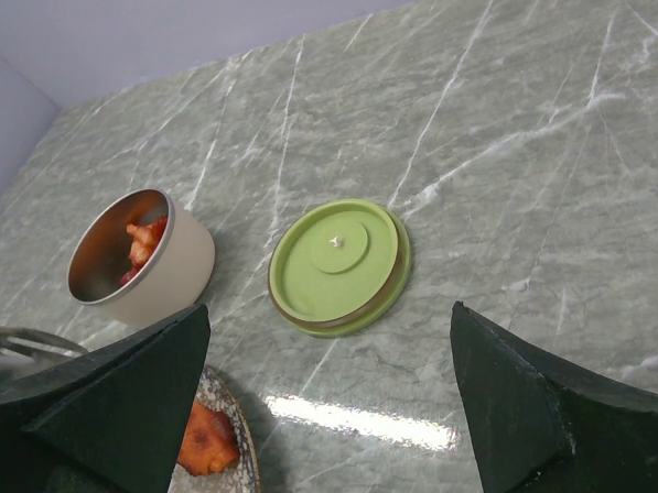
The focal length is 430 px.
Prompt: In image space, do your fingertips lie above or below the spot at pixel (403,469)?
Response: The fingertips appear above the spot at pixel (403,469) in the photo.

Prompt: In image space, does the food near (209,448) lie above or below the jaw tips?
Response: In the shot, the food near (209,448) is below the jaw tips.

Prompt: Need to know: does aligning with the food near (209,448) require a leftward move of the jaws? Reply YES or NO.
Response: YES

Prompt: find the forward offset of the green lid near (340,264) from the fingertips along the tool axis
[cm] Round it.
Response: Still 12 cm.

